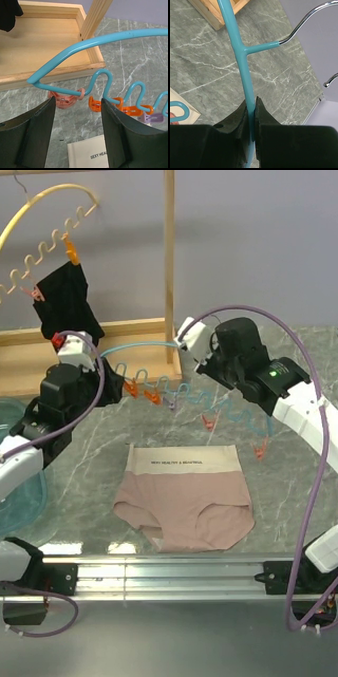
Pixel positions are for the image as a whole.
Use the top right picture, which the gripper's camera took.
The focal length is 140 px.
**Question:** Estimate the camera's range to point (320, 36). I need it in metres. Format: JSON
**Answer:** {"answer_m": 0.459}

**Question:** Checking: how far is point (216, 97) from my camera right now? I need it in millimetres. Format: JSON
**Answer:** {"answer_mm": 384}

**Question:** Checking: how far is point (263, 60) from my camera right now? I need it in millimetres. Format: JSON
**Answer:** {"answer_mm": 456}

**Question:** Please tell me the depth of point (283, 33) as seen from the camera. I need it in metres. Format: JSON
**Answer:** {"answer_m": 0.489}

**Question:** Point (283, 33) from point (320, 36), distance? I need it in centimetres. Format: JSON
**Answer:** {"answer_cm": 12.6}

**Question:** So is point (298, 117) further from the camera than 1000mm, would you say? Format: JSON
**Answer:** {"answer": false}

